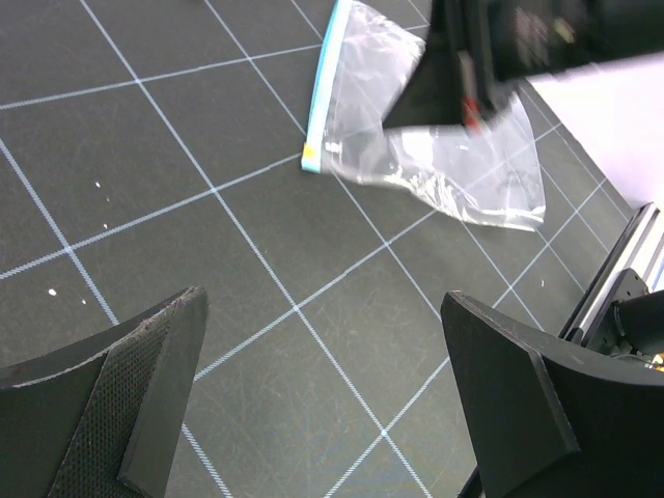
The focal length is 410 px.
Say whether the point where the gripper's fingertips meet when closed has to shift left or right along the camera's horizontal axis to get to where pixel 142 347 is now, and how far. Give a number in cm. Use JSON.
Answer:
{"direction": "left", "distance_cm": 4.3}

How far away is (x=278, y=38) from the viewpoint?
1.350ft

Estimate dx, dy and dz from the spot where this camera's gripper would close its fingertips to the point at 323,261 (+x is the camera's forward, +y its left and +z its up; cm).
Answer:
(17.5, 0.4, 1.0)

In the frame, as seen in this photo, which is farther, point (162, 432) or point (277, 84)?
point (277, 84)

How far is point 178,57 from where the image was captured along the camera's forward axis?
344mm

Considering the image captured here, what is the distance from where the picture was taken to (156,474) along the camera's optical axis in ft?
0.350

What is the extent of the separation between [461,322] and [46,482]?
0.110m

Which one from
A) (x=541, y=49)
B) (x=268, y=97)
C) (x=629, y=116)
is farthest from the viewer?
(x=629, y=116)

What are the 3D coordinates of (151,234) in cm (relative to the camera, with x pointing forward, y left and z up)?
(27.2, 12.1, 1.1)

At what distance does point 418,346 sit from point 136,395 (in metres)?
0.267

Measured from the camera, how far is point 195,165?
30.9 cm

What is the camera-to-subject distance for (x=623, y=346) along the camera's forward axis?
432 millimetres

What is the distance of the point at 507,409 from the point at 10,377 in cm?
10.4

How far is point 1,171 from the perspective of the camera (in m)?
0.246

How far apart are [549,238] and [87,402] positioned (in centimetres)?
51.0

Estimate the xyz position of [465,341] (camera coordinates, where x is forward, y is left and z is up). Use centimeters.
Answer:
(12.5, -4.1, -2.8)

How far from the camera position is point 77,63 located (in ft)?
0.982

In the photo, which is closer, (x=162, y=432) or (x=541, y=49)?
(x=162, y=432)

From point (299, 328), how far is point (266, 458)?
0.281ft

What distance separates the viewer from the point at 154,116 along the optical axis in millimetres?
310

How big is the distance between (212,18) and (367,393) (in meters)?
0.363

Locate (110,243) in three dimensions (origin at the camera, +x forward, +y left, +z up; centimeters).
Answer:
(25.8, 14.2, 0.5)

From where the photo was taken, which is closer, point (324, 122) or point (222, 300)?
point (222, 300)

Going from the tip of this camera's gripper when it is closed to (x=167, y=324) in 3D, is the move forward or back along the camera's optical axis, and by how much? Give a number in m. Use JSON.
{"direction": "back", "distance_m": 0.035}

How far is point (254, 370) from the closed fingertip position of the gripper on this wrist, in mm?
139

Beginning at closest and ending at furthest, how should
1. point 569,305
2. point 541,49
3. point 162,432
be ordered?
point 162,432
point 541,49
point 569,305

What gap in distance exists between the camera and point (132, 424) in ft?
0.307
